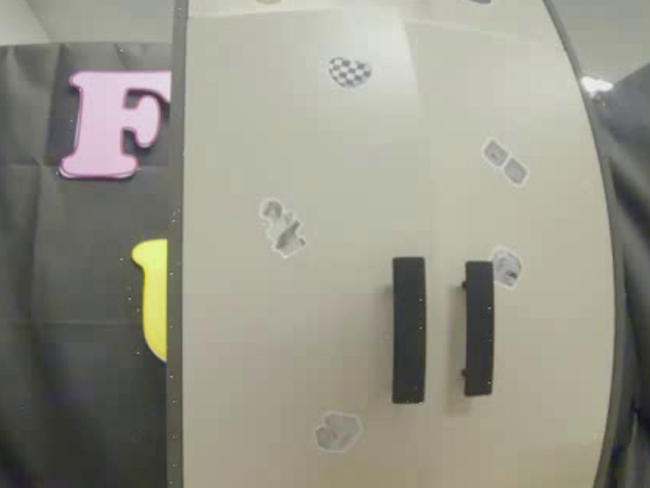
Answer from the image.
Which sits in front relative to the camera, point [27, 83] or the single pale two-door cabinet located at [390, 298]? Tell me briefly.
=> Looks like the single pale two-door cabinet located at [390, 298].
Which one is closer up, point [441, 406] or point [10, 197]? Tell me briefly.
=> Closer: point [441, 406]
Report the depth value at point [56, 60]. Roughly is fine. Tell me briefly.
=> Somewhere near 101 cm.
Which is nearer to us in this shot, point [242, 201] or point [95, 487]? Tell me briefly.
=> Going with point [242, 201].
